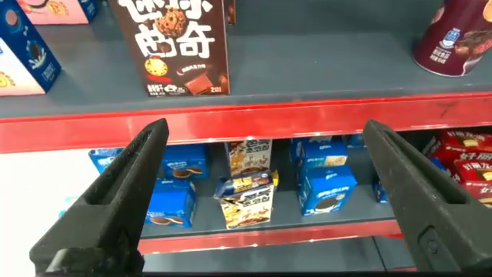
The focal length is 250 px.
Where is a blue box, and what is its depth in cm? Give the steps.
Position in the image: (328, 185)
Opposite edges: (299, 193), (355, 185)
Apparent size = sqrt((355 - 299)^2 + (193 - 185)^2) = 57 px
True size ≈ 11.9 cm
Distance = focal length * true size / apparent size = 250 * 11.9 / 57 = 52.2 cm
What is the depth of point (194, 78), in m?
0.248
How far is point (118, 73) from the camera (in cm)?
29.6
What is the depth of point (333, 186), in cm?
52.1
